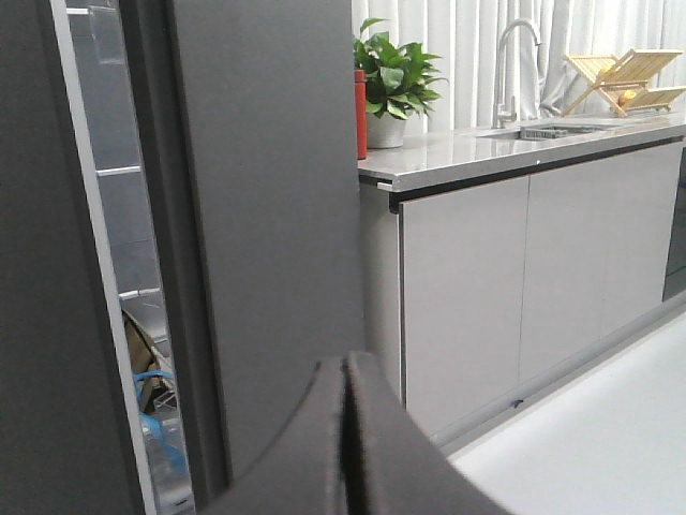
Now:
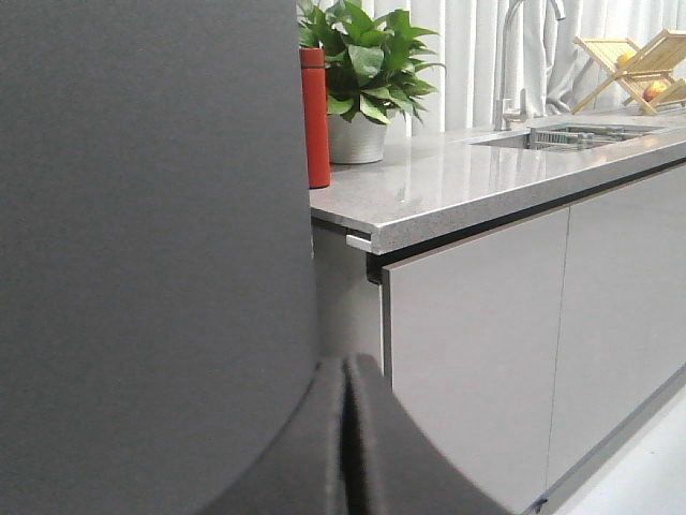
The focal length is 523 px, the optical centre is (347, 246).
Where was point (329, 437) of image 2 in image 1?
on the gripper
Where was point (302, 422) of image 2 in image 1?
on the gripper
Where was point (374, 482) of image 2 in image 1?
on the gripper
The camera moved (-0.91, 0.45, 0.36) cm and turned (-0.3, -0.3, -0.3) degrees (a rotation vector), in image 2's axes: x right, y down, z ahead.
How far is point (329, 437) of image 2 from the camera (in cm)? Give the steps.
In image 1: it moves with the camera, so can't triangulate
Depth by eye: about 8.1 cm
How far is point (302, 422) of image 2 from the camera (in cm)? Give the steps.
In image 1: it moves with the camera, so can't triangulate
Depth by eye: about 8.5 cm
